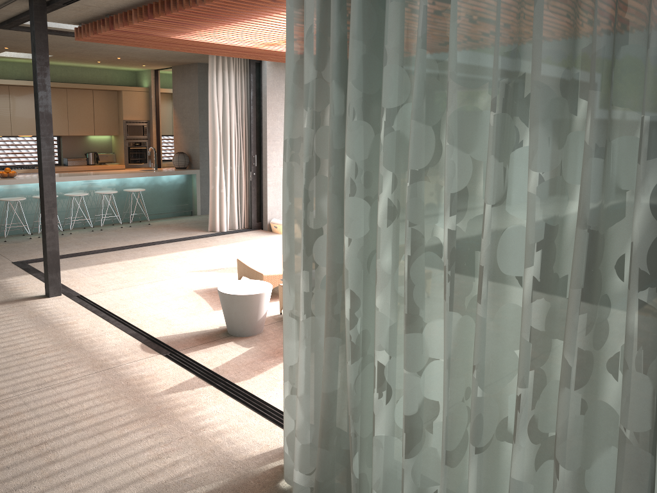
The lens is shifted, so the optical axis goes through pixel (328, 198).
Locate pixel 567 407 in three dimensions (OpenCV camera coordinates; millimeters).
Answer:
(712, 623, 1689)

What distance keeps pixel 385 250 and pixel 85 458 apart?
6.83 ft

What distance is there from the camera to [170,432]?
10.7 feet

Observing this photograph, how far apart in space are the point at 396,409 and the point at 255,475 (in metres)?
1.02

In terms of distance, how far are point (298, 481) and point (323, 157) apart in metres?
1.50

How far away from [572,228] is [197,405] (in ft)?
8.84

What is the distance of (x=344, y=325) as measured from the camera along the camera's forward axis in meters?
2.46

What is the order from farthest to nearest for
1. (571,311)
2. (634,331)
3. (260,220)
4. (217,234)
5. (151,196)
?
(151,196) > (260,220) > (217,234) > (571,311) > (634,331)

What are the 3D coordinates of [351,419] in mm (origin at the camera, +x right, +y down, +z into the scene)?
(98, 920, 2366)

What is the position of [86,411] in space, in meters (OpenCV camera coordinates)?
(-1.50, 1.31, 3.51)

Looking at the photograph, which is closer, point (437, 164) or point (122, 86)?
point (437, 164)

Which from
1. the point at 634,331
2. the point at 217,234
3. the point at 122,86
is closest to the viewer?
the point at 634,331

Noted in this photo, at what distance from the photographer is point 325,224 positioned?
8.53 ft

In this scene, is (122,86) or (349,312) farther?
(122,86)

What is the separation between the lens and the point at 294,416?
2.73 metres

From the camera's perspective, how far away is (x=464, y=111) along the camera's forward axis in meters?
1.92

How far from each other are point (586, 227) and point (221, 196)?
26.9 feet

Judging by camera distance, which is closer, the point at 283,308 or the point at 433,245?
the point at 433,245

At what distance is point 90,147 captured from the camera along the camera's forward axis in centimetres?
1223

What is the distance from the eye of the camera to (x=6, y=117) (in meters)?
10.7

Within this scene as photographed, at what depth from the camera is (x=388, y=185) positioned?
217 centimetres

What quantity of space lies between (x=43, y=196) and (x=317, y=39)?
14.2ft

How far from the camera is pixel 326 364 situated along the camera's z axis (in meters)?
2.49
